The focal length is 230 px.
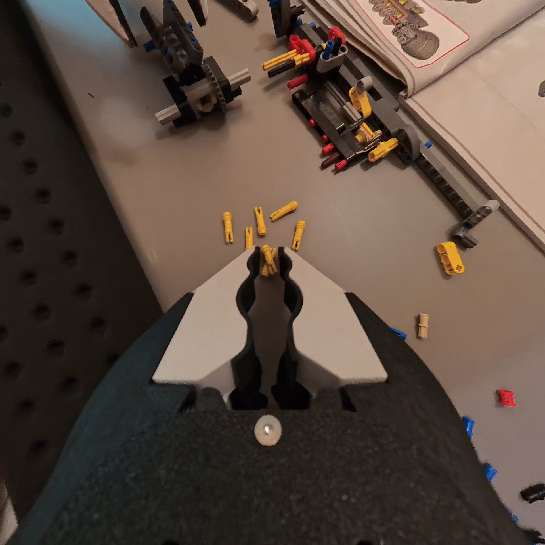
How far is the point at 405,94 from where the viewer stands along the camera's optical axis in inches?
7.05

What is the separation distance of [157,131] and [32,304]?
5.47 inches

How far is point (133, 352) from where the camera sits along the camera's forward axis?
0.232 feet

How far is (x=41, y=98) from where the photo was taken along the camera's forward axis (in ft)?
0.498

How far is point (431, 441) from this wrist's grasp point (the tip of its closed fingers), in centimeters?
12.0

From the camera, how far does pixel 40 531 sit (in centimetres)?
4.0

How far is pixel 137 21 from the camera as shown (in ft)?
0.610

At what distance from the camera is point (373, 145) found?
16.8 cm

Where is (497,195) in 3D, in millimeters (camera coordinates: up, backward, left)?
(58, -171, -169)

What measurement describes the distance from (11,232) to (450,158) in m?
0.301

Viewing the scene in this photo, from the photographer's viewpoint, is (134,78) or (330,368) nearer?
(330,368)

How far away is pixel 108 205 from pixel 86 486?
0.157 meters

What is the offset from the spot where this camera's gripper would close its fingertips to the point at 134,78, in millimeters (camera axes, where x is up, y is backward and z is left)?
(135, -25, 106)

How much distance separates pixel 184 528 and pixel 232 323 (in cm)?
5.0

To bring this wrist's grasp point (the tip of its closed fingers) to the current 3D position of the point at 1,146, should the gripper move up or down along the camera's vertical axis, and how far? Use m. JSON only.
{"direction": "up", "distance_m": 0.062}

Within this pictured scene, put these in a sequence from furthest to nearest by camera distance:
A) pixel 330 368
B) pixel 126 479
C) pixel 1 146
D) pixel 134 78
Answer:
pixel 134 78, pixel 1 146, pixel 330 368, pixel 126 479

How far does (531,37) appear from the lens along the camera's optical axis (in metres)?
0.197

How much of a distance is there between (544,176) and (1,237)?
1.216 ft

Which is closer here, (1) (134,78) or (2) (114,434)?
(2) (114,434)

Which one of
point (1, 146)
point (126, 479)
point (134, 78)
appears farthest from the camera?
point (134, 78)

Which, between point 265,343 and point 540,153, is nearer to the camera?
point 265,343

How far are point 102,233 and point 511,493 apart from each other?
0.973 feet

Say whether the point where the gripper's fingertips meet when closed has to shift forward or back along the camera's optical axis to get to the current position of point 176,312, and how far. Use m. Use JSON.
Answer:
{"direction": "back", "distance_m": 0.067}

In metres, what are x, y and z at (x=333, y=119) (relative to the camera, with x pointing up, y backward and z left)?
(0.115, -0.171, -0.046)

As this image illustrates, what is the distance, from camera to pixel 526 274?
16.5 cm

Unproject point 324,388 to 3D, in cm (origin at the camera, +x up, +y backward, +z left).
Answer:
(-3.1, -6.0, -1.4)

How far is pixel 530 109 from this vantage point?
185 millimetres
